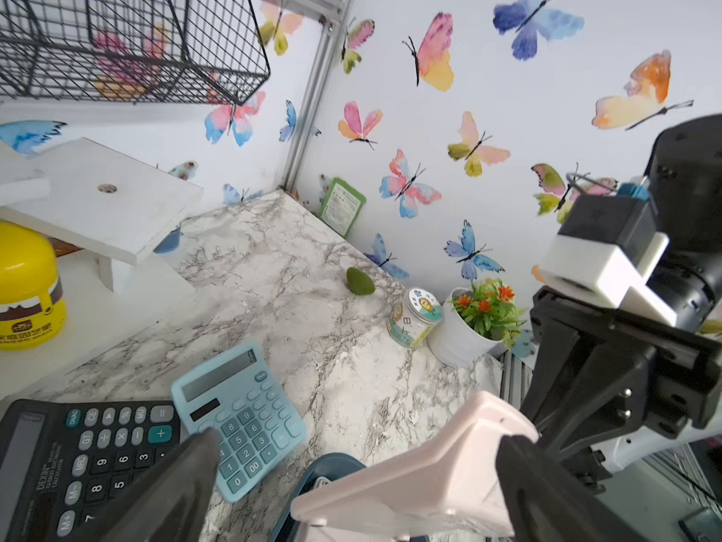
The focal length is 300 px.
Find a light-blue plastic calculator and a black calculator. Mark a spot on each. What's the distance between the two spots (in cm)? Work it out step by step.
Light-blue plastic calculator: at (230, 395), depth ≈ 37.8 cm
Black calculator: at (67, 456), depth ≈ 28.5 cm
Offset in the image plane ≈ 11.6 cm
Depth offset = 37.8 − 28.5 = 9.3 cm
Distance = √(offset in the image plane² + depth offset²) = √(11.6² + 9.3²) = 14.9 cm
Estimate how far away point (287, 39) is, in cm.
60.6
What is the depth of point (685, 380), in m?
0.159
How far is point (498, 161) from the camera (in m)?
0.633
